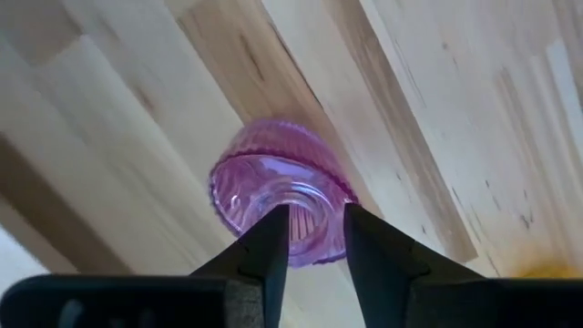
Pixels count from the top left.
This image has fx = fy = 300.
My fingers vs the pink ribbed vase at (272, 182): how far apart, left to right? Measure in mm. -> Should be 19 mm to the left.
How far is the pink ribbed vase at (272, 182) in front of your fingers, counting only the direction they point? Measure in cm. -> 1.7 cm more.
